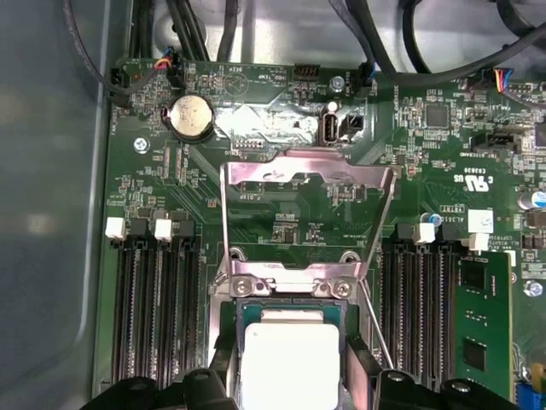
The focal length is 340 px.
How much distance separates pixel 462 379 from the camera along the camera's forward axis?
0.10 meters

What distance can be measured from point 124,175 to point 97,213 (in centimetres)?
2.2

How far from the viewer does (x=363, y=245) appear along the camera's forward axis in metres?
0.16

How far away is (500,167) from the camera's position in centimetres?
17.1

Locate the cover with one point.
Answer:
[307, 171]

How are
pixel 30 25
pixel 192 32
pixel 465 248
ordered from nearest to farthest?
pixel 30 25 → pixel 465 248 → pixel 192 32

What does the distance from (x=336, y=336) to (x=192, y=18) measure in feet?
0.57

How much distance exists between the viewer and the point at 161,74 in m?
0.17

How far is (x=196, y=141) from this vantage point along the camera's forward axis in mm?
164

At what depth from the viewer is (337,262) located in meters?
0.16

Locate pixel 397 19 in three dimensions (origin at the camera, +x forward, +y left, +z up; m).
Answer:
(0.188, -0.071, 0.106)

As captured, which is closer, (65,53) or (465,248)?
(65,53)

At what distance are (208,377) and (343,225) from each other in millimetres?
95

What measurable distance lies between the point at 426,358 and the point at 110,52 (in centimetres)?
21.0

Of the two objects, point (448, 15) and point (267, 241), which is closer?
point (267, 241)

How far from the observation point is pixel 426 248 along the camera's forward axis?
160 millimetres

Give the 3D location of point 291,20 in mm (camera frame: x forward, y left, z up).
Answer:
(186, -11, 104)

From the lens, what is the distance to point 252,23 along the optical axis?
0.19 metres
